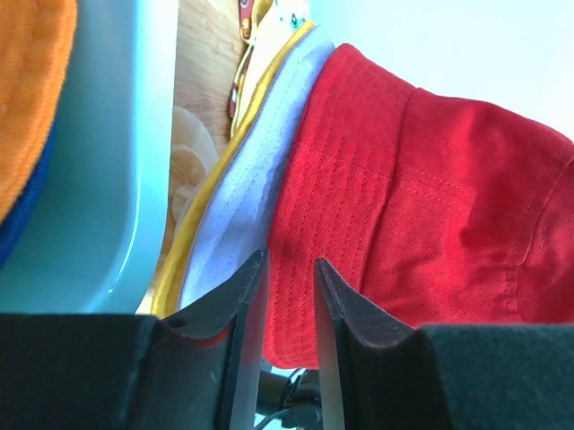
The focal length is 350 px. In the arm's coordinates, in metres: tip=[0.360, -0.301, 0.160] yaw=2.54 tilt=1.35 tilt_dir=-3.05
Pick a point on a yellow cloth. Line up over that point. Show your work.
Yellow cloth: at (166, 297)
Going straight down, the gripper lands at: (228, 254)
Offset right in the image ≈ -0.010 m
Offset up in the image ≈ -0.021 m
Image right, in the arm's axes = (cos(yaw), sin(yaw)) = (cos(2.54), sin(2.54)) = (-0.824, 0.566)
Image up, in the arm's axes = (-sin(yaw), cos(yaw)) = (-0.566, -0.824)
Move = offset right · image right + offset up · image up = -0.010 · (-0.824, 0.566) + (-0.021) · (-0.566, -0.824) = (0.020, 0.012) m
New position = tip + move = (0.360, -0.301) + (0.020, 0.012) = (0.380, -0.289) m
Distance to move = √(0.020² + 0.012²) = 0.023 m
Already lined up (within 0.02 m)? 0.023 ≥ 0.02, so no
